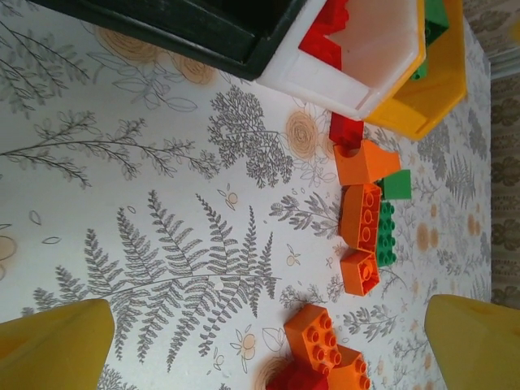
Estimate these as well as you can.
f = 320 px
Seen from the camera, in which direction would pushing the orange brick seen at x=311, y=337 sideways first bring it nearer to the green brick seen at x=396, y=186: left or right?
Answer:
right
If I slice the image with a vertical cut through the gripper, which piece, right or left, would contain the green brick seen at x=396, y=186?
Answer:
right
